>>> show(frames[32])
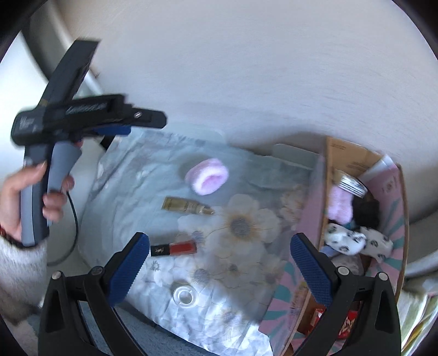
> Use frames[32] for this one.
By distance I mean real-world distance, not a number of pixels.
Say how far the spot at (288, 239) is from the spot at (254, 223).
7.7 cm
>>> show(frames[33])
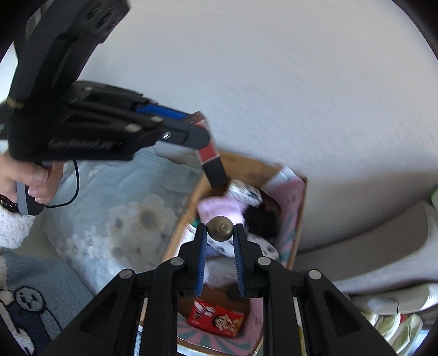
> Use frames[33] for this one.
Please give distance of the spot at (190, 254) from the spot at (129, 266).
34.6 cm
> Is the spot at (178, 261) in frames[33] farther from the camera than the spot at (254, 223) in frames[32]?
No
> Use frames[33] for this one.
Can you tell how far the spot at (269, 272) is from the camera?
6.7 cm
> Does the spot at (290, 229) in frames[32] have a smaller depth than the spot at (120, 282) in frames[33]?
No
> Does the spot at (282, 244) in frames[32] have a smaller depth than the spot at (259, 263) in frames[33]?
No
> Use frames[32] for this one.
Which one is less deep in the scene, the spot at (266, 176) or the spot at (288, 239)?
The spot at (288, 239)
